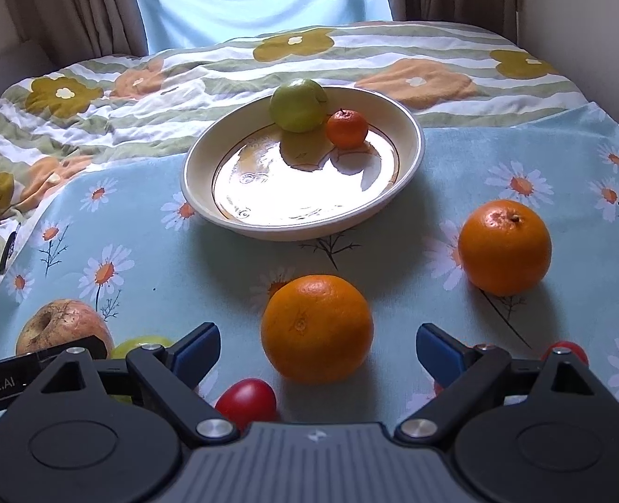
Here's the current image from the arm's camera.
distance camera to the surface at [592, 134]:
289 millimeters
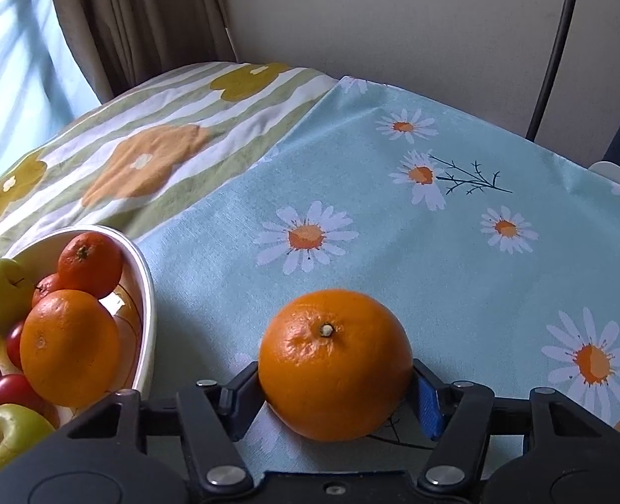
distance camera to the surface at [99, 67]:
1073 millimeters
